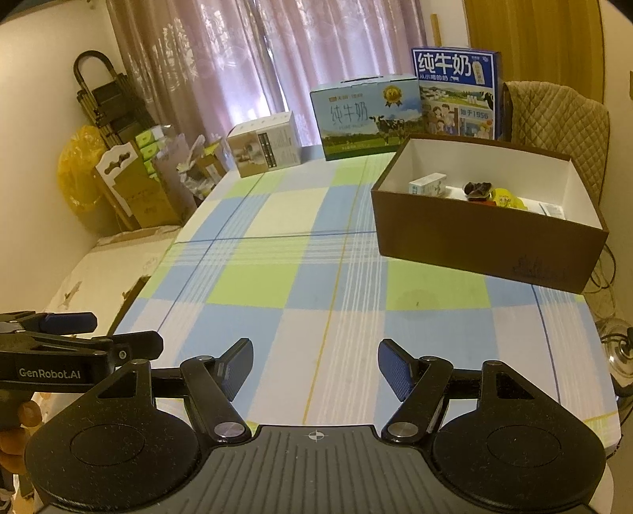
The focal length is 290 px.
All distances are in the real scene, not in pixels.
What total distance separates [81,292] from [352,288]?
4.773ft

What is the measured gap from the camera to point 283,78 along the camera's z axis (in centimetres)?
142.9

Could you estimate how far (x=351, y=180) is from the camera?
670mm

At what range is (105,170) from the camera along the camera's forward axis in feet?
4.04

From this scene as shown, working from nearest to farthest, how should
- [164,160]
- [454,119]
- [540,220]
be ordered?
[540,220] → [454,119] → [164,160]

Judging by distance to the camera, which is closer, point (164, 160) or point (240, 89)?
point (164, 160)

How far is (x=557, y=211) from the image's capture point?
1.432 feet

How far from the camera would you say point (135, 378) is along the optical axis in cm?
7.3

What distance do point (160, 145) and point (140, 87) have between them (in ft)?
2.51

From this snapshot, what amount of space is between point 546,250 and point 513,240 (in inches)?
2.03

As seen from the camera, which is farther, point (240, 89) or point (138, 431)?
point (240, 89)

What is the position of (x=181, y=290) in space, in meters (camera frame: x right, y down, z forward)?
(-0.257, 0.030, 0.524)

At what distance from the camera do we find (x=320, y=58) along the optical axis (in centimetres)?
132.3

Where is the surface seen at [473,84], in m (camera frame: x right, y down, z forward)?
(0.381, -0.461, 0.537)

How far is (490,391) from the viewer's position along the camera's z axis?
6.6 centimetres

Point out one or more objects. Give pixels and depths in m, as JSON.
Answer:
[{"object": "small white carton", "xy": [427, 184], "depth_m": 0.477}, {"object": "yellow packet", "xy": [506, 197], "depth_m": 0.468}]

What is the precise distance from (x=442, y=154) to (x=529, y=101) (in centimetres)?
42.6

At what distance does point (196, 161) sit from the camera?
1259 mm
